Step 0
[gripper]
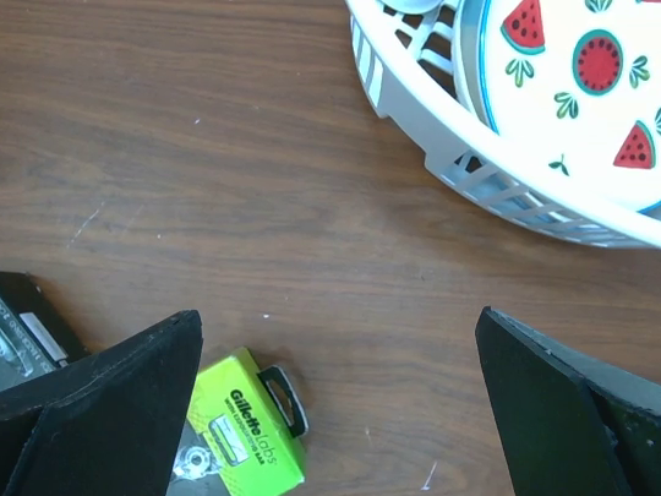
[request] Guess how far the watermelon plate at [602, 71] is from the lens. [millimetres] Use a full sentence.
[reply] Looking through the camera, the watermelon plate at [602, 71] is about 316 millimeters away.
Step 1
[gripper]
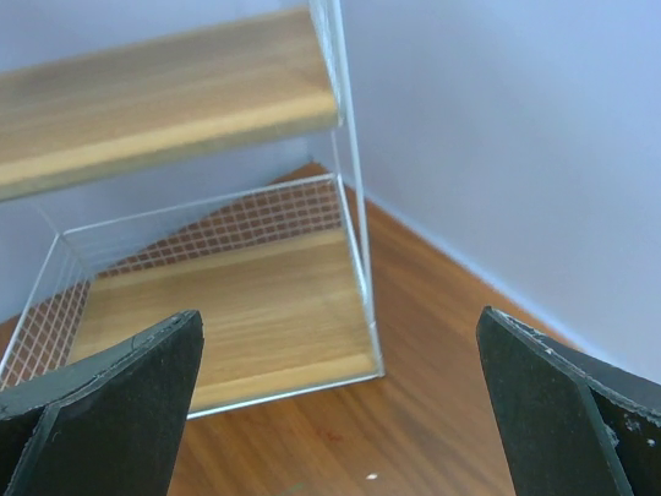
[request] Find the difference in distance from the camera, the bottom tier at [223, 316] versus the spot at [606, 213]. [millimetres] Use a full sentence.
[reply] The front-to-back separation from the spot at [606, 213] back to the bottom tier at [223, 316] is 153 millimeters.
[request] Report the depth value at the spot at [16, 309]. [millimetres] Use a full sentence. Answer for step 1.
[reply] The estimated depth of the spot at [16, 309] from the camera is 557 millimeters.
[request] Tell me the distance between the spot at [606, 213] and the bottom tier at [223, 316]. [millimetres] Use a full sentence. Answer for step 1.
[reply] The vector from the spot at [606, 213] to the bottom tier at [223, 316] has a length of 357 millimeters.
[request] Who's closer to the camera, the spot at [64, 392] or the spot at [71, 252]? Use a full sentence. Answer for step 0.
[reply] Depth-wise, of the spot at [64, 392] and the spot at [71, 252], the nearer is the spot at [64, 392].
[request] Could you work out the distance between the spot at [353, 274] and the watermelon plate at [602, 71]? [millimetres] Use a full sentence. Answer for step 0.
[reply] Measured in 3D, the distance from the spot at [353, 274] to the watermelon plate at [602, 71] is 226 millimeters.
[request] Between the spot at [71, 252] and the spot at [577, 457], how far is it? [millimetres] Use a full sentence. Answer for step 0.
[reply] The distance of the spot at [577, 457] from the spot at [71, 252] is about 390 millimeters.
